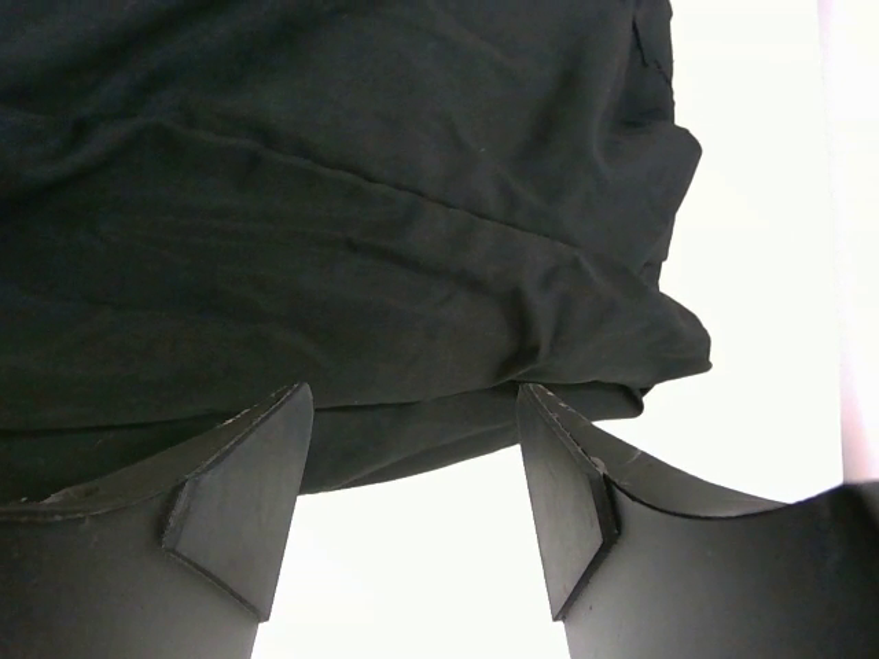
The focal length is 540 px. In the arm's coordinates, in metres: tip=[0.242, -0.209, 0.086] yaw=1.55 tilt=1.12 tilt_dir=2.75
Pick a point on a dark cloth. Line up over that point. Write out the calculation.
Dark cloth: pixel (398, 206)
Where the gripper would land: (344, 395)
Gap right in the image ≈ 0.010 m
Gap up in the image ≈ 0.064 m
Image right, in the arm's axes = (cos(yaw), sin(yaw)) = (cos(1.55), sin(1.55)) = (0.021, 1.000)
Image up, in the arm's axes = (-sin(yaw), cos(yaw)) = (-1.000, 0.021)
Move = gap right × image right + gap up × image up = 0.010 × (0.021, 1.000) + 0.064 × (-1.000, 0.021) = (-0.064, 0.011) m
Goal = tip + move = (0.242, -0.209) + (-0.064, 0.011) = (0.178, -0.198) m
Length of the move = √((-0.064)² + 0.011²) = 0.065 m
Already lined up (within 0.02 m)? 0.065 ≥ 0.02, so no
